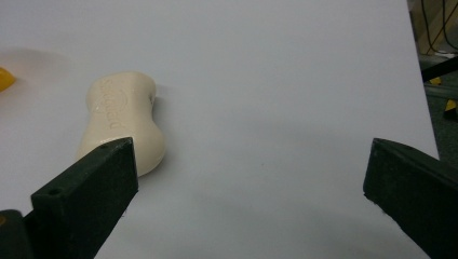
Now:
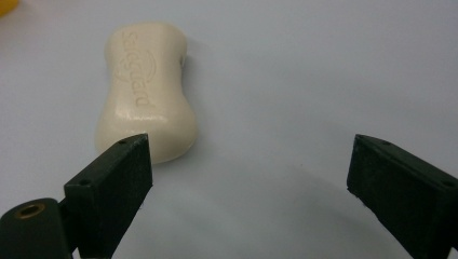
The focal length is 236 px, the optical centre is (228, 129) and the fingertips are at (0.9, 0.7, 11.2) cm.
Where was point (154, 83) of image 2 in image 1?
[125, 111]
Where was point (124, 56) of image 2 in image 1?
[101, 96]
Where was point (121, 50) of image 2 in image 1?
[99, 92]
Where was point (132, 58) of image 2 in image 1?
[107, 97]
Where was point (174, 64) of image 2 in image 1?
[144, 98]
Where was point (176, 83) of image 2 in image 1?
[146, 111]
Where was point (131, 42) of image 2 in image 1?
[107, 86]
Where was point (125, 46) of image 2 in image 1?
[102, 90]
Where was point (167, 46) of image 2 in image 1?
[138, 86]
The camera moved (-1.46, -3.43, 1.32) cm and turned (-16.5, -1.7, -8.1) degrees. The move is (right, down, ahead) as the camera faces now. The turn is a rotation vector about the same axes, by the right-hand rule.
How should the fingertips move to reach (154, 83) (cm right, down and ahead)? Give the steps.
Same point in image 1: (125, 111)
Lens distortion: small
With the camera's turn undone = (125, 111) rotated by (16.5, 1.7, 8.1) degrees = (135, 25)
Disparity in y = 25 - 83 = -58 px
Pixels from centre = 25 - 129 = -104 px
Depth = (focal length * move down - pixels from centre * move ahead) / disparity = (236 * (-3.43) - (-104) * 1.32) / (-58) = (-809.48 - (-137.28)) / (-58) = -672.2 / (-58) = 11.6 cm
Right of the camera = (x - centre x) * depth / focal length = (154 - 228) * 11.6 / 236 = -3.6 cm
Down from the camera = (y - centre y) * depth / focal length = (83 - 129) * 11.6 / 236 = -2.3 cm
Offset = (right, down, depth) - fingertips = (-3.6, -2.3, 11.6) - (0.9, 0.7, 11.2) = (-4.5, -3.0, 0.4) cm
Between the fingers? no
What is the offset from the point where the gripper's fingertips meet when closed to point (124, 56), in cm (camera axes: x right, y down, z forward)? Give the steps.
Same point in image 1: (101, 96)
Lens distortion: small
With the camera's turn undone = (101, 96) rotated by (16.5, 1.7, 8.1) degrees = (109, 4)
Disparity in y = 4 - 56 = -52 px
Pixels from centre = 4 - 129 = -125 px
Depth = (focal length * move down - pixels from centre * move ahead) / disparity = (236 * (-3.43) - (-125) * 1.32) / (-52) = (-809.48 - (-165)) / (-52) = -644.48 / (-52) = 12.4 cm
Right of the camera = (x - centre x) * depth / focal length = (124 - 228) * 12.4 / 236 = -5.5 cm
Down from the camera = (y - centre y) * depth / focal length = (56 - 129) * 12.4 / 236 = -3.8 cm
Offset = (right, down, depth) - fingertips = (-5.5, -3.8, 12.4) - (0.9, 0.7, 11.2) = (-6.4, -4.5, 1.2) cm
Between the fingers? no
